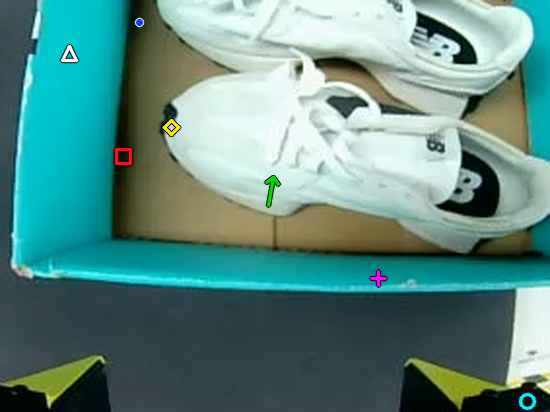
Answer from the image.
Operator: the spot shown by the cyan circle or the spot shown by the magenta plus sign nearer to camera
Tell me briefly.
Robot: The spot shown by the cyan circle, it seems.
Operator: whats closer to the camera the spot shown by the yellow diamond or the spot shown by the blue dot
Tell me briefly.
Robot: Looks like the spot shown by the yellow diamond.
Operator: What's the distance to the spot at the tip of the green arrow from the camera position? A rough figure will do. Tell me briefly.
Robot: Close to 27 centimetres.
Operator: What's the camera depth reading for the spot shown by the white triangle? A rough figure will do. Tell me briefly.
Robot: Estimated at 22 centimetres.
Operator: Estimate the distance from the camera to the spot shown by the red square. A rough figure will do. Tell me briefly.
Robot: It's roughly 34 centimetres from the lens.
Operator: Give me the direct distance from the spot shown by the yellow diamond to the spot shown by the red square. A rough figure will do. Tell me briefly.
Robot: Around 8 centimetres, point to point.
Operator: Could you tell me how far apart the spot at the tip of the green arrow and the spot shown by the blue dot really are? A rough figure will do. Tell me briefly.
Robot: Around 20 centimetres, point to point.
